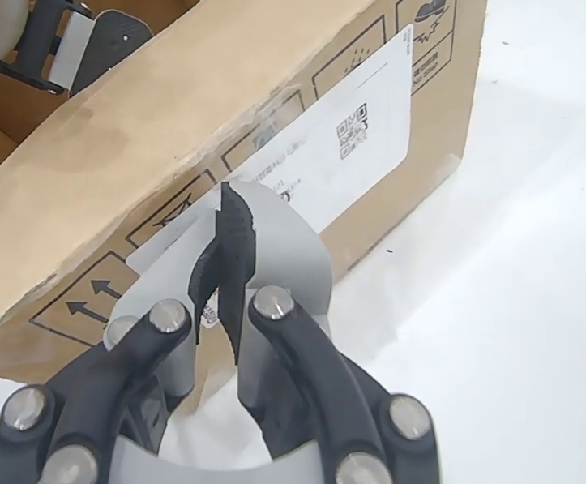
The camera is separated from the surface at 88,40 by one hundred eighty-two millimetres.
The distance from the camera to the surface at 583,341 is two hundred eleven millimetres.
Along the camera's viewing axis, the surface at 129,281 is one hundred twenty-five millimetres out.
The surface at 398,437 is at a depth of seventy-four millimetres.
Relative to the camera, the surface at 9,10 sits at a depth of one hundred fifty-four millimetres.
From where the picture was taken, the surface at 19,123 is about three hundred twenty-seven millimetres away.
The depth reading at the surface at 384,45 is one hundred forty-one millimetres.
